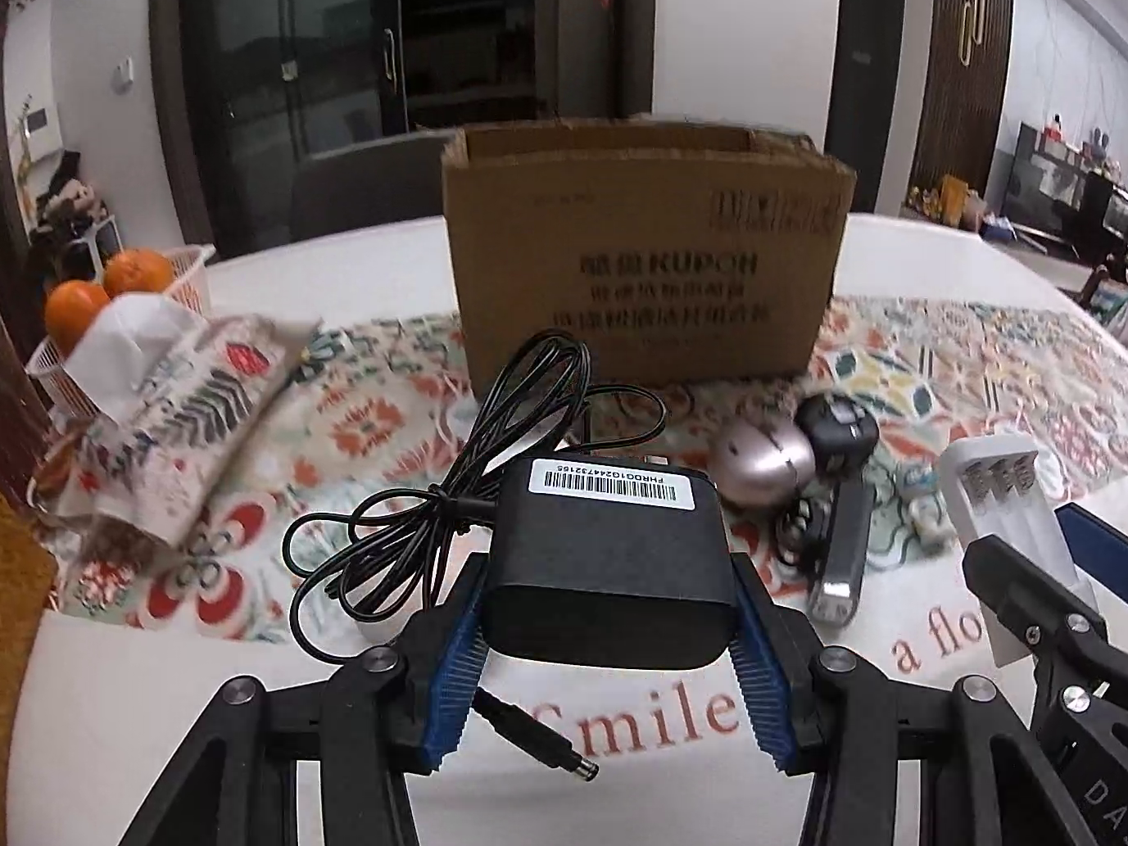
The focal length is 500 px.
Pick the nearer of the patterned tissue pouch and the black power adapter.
the black power adapter
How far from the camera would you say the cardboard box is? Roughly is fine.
10 in
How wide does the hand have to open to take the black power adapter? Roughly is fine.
2 in
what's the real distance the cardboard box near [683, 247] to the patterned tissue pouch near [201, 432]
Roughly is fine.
12 in
